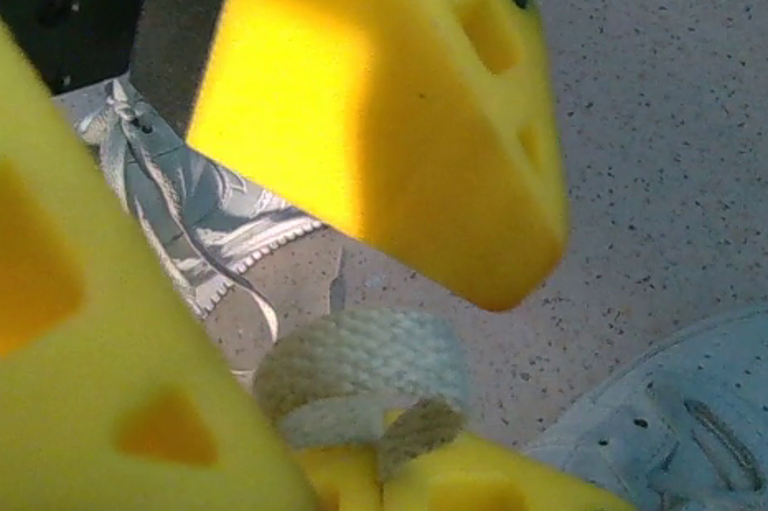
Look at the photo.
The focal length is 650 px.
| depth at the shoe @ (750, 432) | 17.9 cm |
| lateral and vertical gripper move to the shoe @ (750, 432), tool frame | right 10.4 cm, then down 6.5 cm |
